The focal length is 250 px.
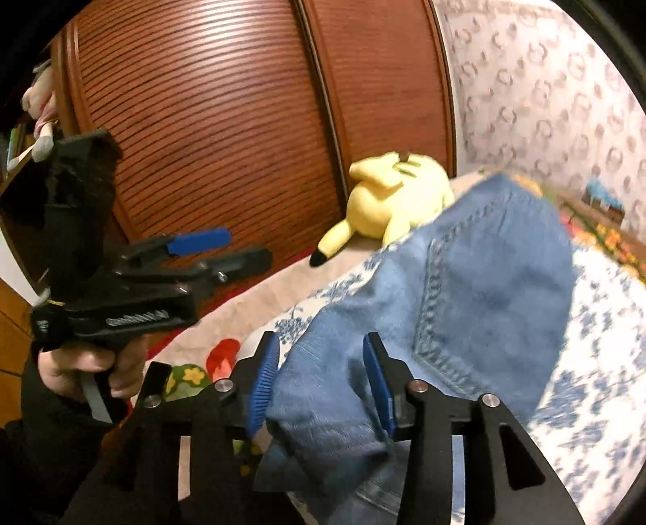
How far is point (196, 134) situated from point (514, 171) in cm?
203.1

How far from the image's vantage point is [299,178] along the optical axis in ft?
2.276

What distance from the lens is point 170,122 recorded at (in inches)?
16.67

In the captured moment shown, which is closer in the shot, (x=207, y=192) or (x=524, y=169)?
(x=207, y=192)

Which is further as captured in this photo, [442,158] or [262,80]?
[442,158]

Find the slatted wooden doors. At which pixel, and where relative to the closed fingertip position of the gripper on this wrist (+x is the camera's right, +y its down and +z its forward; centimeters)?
(226,120), offset (-22.9, -42.0, 37.4)

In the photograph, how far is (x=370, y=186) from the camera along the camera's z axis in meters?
0.570

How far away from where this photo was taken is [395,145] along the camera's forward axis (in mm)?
791

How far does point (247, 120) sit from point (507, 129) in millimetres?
1823

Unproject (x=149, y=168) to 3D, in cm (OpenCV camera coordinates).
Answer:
(-39.5, -25.4, 45.1)

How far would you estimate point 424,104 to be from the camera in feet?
2.540

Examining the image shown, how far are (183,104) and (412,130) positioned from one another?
0.789 m

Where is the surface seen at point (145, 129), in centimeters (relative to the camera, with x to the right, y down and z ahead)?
(-39.3, -33.4, 39.7)

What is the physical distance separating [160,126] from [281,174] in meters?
0.358

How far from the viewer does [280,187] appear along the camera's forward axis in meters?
0.674

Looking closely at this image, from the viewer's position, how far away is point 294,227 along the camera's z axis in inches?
29.95

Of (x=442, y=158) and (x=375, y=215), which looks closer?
(x=375, y=215)

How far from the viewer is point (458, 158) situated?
1.777 meters
